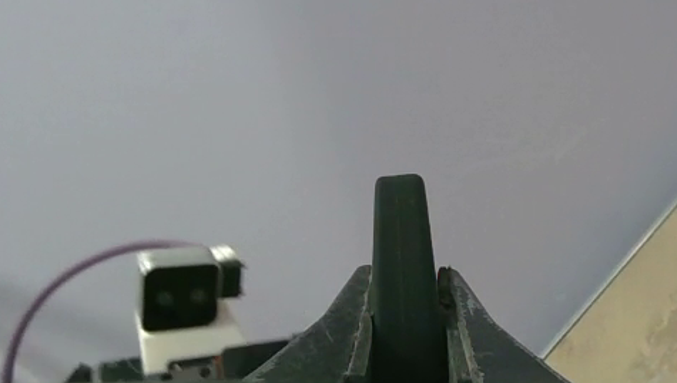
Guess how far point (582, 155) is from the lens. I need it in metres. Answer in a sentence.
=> The distance between the lens and point (582, 155) is 0.723 metres.
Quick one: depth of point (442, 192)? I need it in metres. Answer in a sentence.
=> Relative to the camera, point (442, 192) sits at a depth of 0.746 metres.
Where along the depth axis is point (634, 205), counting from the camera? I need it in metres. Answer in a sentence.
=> The camera sees point (634, 205) at a depth of 0.737 metres.
